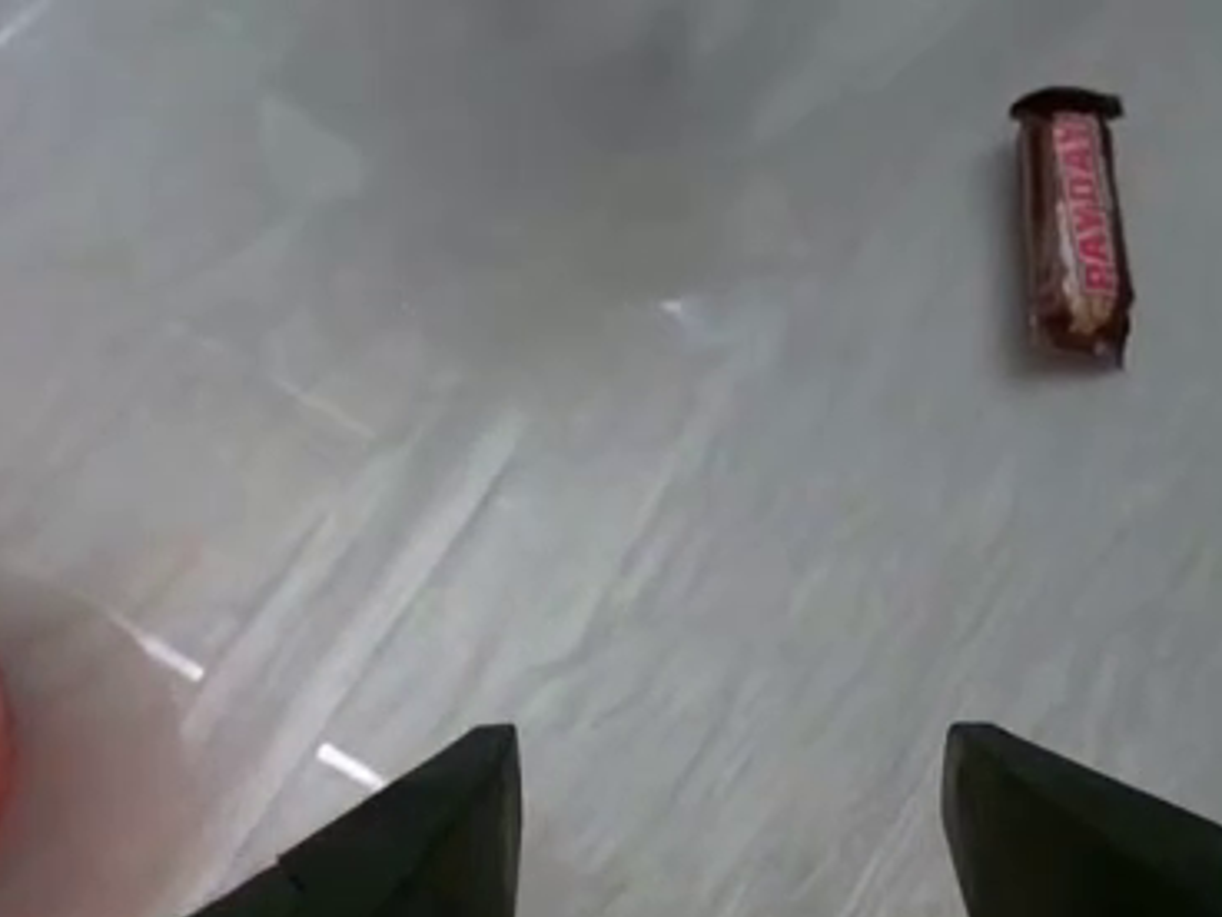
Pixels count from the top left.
Robot gripper fingers open to 7cm: is the dark brown candy bar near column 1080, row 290 too wide to fit between them? (Y/N) Answer: N.
hey, quick one: which side does the dark brown candy bar need to scoot toward to be centred horizontally in the picture? Answer: Left.
